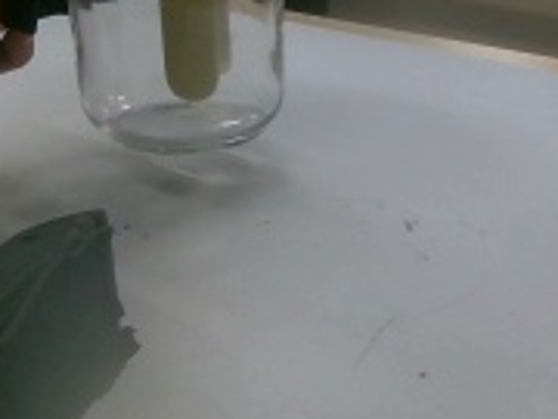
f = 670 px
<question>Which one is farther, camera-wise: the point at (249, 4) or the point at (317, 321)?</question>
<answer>The point at (249, 4)</answer>
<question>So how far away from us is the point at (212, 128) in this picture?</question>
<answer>About 0.280 meters</answer>
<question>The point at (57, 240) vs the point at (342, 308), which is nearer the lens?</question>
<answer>The point at (57, 240)</answer>
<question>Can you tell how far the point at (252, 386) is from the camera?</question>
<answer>About 0.203 meters</answer>
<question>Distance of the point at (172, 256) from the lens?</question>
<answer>About 0.268 meters</answer>
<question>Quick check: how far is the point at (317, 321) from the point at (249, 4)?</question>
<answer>About 0.126 meters</answer>
